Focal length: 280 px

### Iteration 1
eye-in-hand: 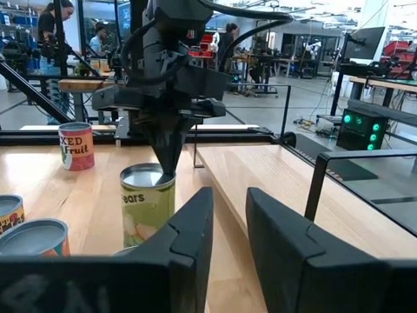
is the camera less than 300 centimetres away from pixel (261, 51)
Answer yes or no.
No.
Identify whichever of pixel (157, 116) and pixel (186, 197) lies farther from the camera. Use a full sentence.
In this photo, of pixel (157, 116) and pixel (186, 197), the more distant one is pixel (186, 197).
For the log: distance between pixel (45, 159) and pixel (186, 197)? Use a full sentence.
The distance from pixel (45, 159) to pixel (186, 197) is 34.9 centimetres.

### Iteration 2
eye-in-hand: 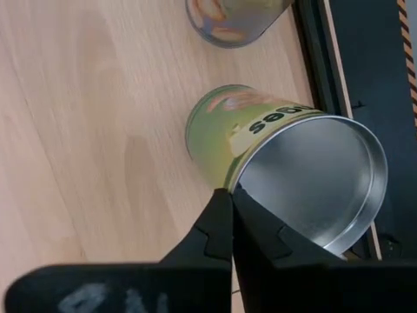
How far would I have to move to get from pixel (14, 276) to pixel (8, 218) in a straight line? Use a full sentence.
A string stretched from pixel (14, 276) to pixel (8, 218) would measure 5.4 centimetres.
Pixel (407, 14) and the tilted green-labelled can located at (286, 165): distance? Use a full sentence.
A string stretched from pixel (407, 14) to the tilted green-labelled can located at (286, 165) would measure 130.6 centimetres.
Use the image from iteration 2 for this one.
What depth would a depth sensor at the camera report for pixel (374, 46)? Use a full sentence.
In camera coordinates, pixel (374, 46) has a depth of 105.8 centimetres.
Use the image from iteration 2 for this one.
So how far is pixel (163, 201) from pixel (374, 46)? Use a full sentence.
The segment joining pixel (163, 201) and pixel (374, 46) has a length of 115.9 centimetres.
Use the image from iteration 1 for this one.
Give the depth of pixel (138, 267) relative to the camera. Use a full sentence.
The z-distance from the camera to pixel (138, 267) is 3.4 centimetres.
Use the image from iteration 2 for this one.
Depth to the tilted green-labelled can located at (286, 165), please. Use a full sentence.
The distance from the camera to the tilted green-labelled can located at (286, 165) is 14.3 centimetres.
